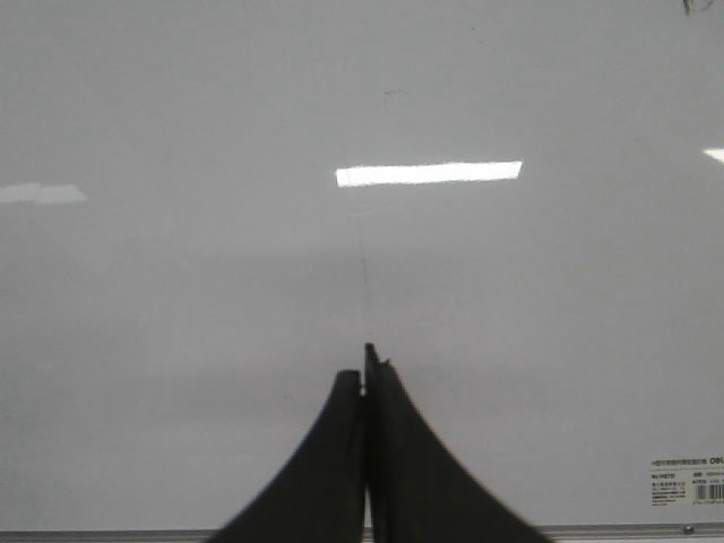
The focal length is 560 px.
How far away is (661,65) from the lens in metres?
0.296

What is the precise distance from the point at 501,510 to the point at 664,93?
29.4 centimetres

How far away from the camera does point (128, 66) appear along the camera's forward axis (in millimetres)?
313

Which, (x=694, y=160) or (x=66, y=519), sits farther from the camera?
(x=66, y=519)

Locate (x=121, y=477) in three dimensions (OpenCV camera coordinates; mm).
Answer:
(-137, 126, 324)

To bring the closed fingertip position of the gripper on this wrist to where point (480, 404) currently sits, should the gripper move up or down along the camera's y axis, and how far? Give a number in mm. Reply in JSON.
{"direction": "down", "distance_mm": 49}

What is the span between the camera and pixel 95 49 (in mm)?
315

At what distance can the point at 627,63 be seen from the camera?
11.67 inches

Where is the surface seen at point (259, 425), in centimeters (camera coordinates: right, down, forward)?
(-5.5, 9.3, 31.0)

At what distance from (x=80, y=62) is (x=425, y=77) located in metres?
0.193

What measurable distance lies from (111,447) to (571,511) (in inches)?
10.32

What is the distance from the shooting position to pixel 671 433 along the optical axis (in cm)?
30.4

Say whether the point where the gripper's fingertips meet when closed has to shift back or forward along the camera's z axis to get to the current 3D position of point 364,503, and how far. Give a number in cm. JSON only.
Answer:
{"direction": "back", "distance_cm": 2.9}

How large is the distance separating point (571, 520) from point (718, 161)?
209 millimetres

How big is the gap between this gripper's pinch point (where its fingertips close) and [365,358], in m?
0.189

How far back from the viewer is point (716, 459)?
0.298 meters

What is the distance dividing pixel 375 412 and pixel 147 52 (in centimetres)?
28.6

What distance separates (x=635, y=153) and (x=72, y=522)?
1.236ft

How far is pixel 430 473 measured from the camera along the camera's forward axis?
7.5 cm

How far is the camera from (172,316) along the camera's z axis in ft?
1.029

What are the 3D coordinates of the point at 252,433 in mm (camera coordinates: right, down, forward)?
(-59, 97, 310)

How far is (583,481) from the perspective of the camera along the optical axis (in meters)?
0.308

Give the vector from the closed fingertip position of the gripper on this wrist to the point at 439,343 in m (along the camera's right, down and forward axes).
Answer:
(0.041, 0.014, 0.188)
